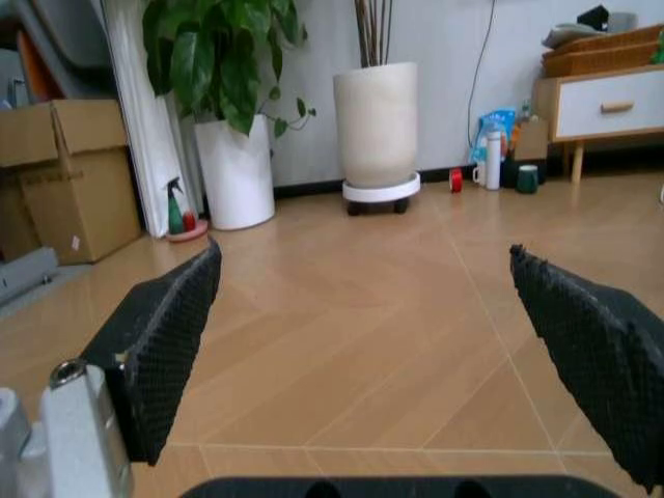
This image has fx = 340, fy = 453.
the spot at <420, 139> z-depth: 2.00 metres
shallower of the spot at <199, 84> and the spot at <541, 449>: the spot at <541, 449>
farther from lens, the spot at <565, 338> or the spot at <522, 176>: the spot at <522, 176>
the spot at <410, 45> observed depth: 1.89 metres
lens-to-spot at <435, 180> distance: 2.04 metres
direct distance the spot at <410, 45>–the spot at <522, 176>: 0.82 metres
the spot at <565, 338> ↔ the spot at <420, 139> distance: 2.02 metres
